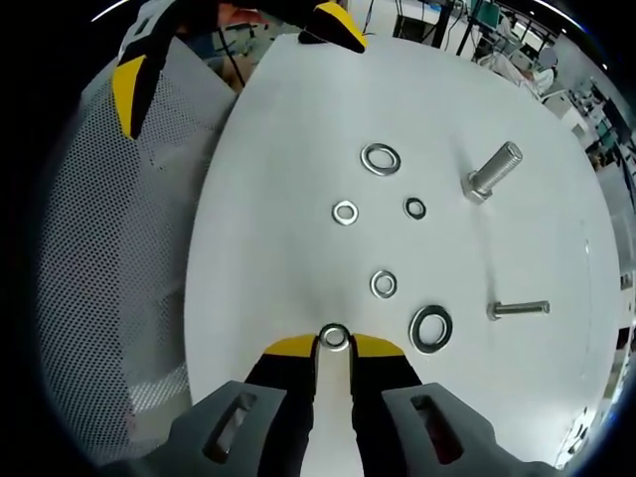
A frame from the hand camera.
- the small washer at (x=335, y=339) distance from lens: 5.0 inches.
- the spot at pixel (x=177, y=294) observed depth: 6.4 inches.
- the spot at pixel (x=361, y=205) z-depth: 6.1 inches.
